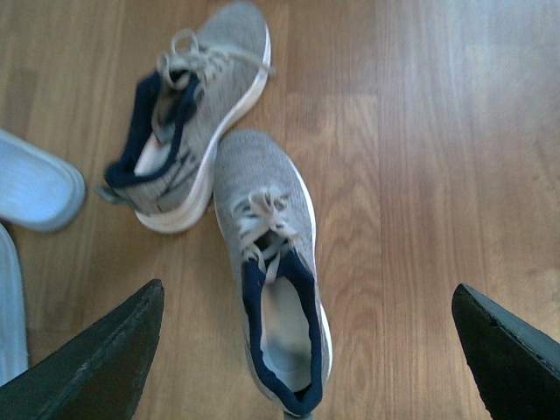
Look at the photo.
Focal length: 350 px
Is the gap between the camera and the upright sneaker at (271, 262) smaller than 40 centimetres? yes
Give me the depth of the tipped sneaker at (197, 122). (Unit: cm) 34.0 centimetres
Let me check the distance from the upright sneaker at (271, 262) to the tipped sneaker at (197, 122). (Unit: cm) 16.3 centimetres
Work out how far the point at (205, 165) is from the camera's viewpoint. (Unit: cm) 34.5 centimetres
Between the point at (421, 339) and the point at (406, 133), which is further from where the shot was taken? the point at (406, 133)
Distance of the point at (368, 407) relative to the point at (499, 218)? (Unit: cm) 23.8 centimetres
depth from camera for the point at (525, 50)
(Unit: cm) 41.8 centimetres
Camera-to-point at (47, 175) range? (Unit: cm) 38.5 centimetres
